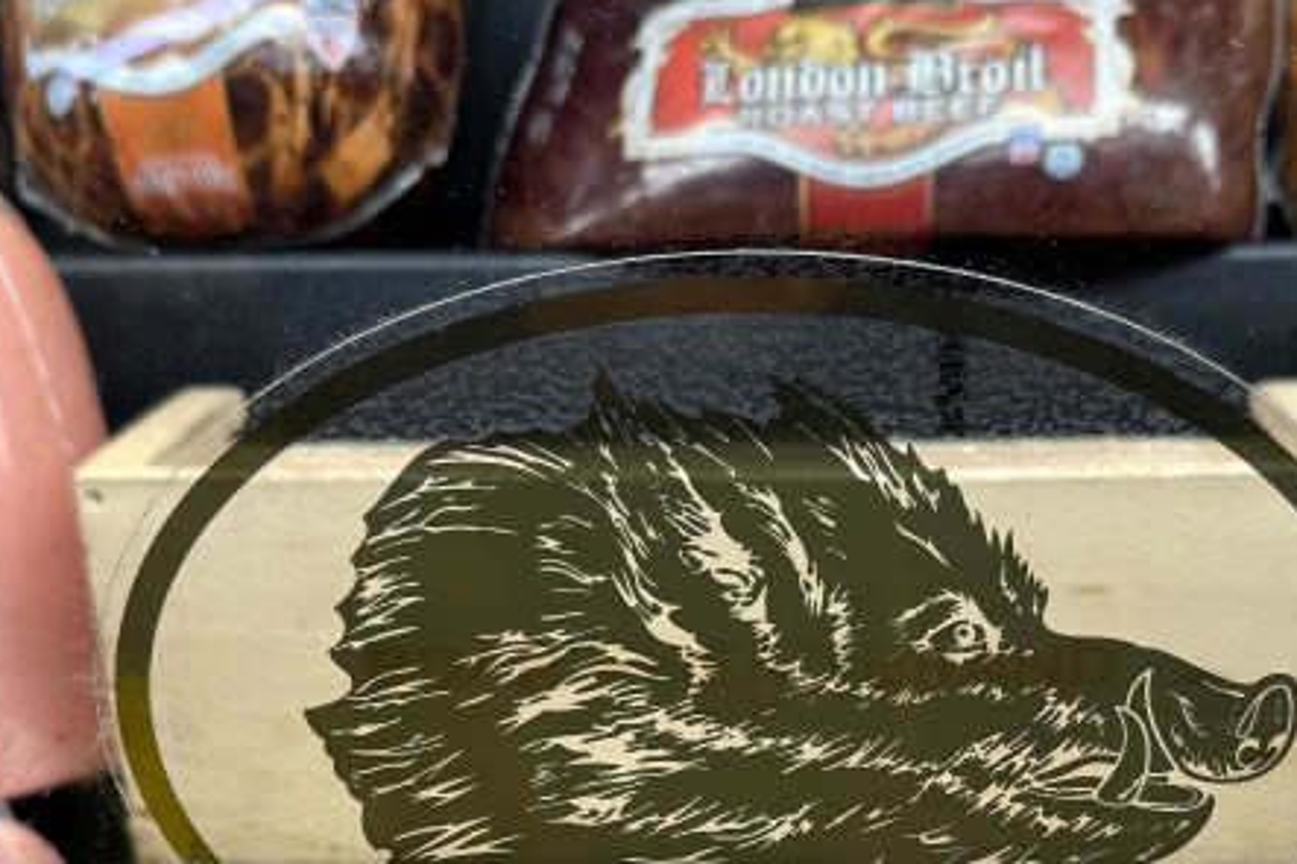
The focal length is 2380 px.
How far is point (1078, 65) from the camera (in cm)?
58.2
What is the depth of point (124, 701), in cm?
50.9
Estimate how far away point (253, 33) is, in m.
0.647
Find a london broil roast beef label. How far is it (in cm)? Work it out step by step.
Position in the image: (879, 68)
Edges: (628, 86), (1131, 57)
Apparent span = √((1131 - 628)² + (86 - 57)²) = 504 px
Physical span ≈ 11.9 cm
Distance = focal length · physical span / apparent span = 2380 · 11.9 / 504 = 56.2 cm
